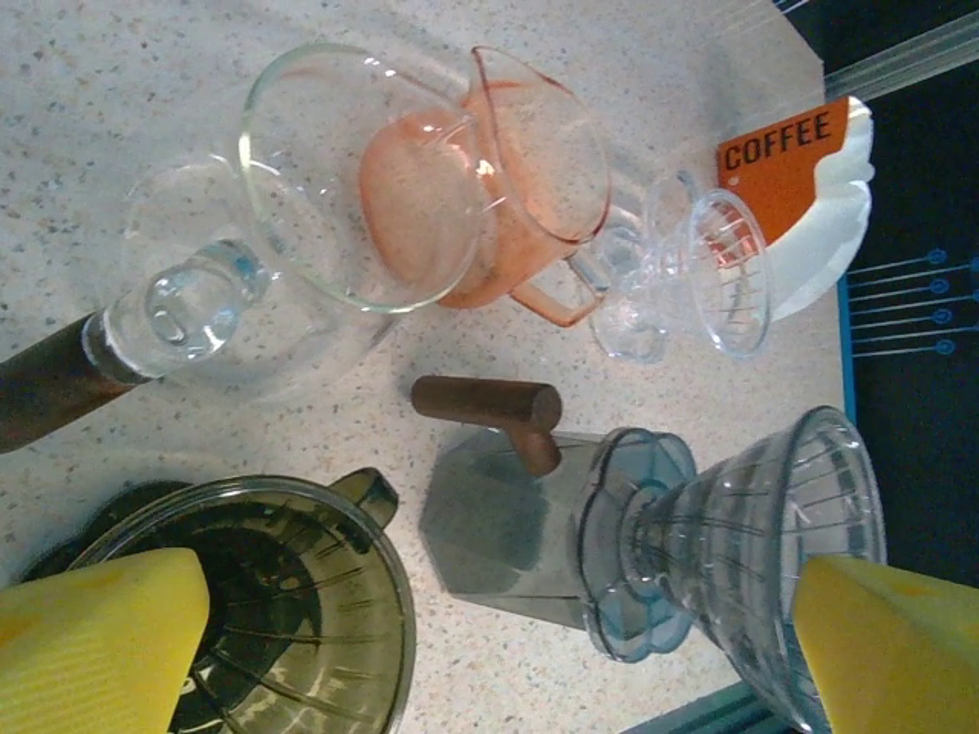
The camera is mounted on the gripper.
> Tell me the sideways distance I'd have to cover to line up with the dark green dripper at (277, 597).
77 millimetres to the left
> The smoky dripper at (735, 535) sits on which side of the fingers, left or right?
right
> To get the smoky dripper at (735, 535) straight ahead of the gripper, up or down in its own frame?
down
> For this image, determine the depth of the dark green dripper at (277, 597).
around 208 millimetres
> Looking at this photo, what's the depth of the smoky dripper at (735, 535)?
around 178 millimetres
